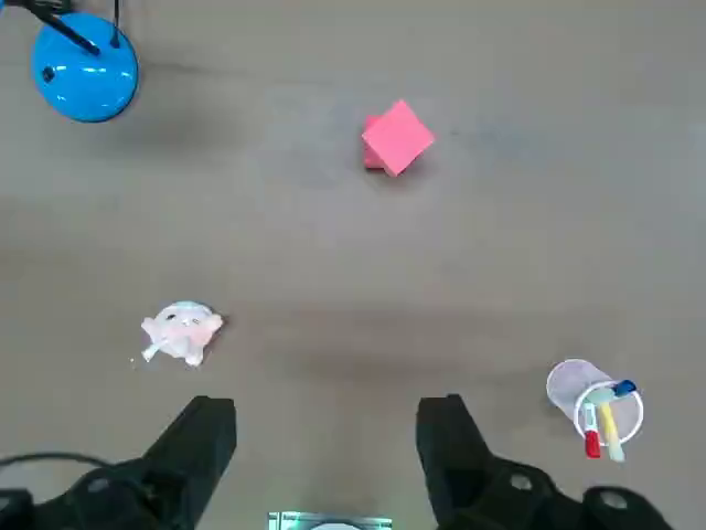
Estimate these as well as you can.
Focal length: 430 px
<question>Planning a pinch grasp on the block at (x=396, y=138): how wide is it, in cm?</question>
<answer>about 6.1 cm</answer>
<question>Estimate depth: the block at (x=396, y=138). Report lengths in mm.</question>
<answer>about 481 mm</answer>
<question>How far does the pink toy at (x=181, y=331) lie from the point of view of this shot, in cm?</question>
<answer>about 56.0 cm</answer>
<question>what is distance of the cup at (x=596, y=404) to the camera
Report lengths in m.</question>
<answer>about 0.537 m</answer>
